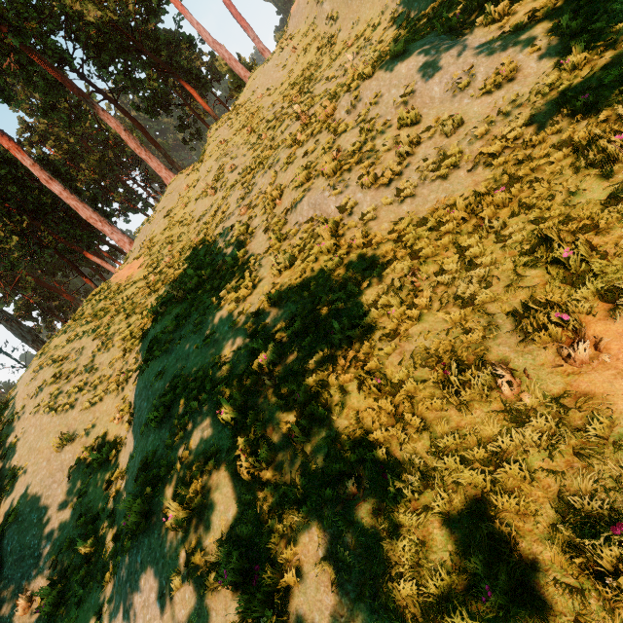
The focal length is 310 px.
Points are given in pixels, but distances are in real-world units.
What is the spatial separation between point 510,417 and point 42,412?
1537 cm

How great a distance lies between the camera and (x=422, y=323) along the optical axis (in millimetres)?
5086

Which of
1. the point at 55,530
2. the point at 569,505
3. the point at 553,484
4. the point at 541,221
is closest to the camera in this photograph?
the point at 569,505

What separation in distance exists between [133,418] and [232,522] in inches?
233

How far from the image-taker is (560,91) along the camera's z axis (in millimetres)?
5969

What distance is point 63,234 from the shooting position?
30719 mm

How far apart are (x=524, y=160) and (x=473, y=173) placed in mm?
908

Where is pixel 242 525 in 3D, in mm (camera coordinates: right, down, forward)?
(-1028, 3202, 4668)

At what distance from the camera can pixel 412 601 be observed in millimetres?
3156

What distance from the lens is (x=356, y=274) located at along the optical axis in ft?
21.4

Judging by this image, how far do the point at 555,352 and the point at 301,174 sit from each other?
8.30 meters

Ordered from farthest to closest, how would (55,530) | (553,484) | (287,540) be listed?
(55,530) > (287,540) > (553,484)

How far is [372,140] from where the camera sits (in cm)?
889

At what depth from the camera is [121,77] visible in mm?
29312

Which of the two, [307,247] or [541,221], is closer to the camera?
[541,221]

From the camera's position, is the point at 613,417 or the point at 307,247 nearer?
the point at 613,417

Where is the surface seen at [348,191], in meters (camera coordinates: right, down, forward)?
(0.99, -3.25, 8.43)

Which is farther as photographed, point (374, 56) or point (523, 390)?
point (374, 56)

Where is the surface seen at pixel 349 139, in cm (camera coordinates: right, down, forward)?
(118, -528, 957)

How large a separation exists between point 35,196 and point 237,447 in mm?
35495

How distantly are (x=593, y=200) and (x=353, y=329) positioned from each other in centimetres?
409

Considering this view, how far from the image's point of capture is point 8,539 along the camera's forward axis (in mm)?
9266

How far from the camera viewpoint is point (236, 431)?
18.8ft
